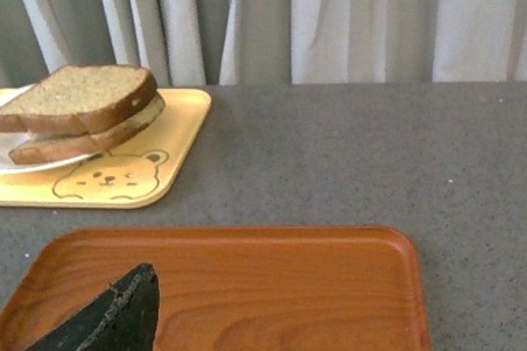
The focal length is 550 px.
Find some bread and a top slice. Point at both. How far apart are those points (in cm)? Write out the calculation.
Bread: pixel (43, 149), depth ≈ 52.7 cm
Top slice: pixel (79, 99), depth ≈ 53.9 cm
Offset across the image ≈ 5.9 cm
Depth offset = 53.9 - 52.7 = 1.2 cm
Total distance = sqrt(offset across the image^2 + depth offset^2) = sqrt(5.9^2 + 1.2^2) = 6.0 cm
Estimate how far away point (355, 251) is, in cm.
45.1
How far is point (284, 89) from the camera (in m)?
0.707
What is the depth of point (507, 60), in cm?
68.0
